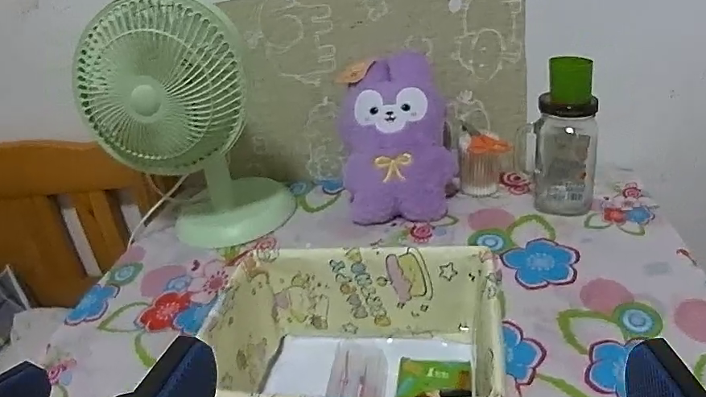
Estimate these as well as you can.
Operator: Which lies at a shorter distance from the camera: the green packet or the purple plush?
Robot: The green packet
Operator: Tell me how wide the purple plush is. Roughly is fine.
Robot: 124 millimeters
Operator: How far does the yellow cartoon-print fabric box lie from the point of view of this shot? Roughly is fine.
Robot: 394 millimeters
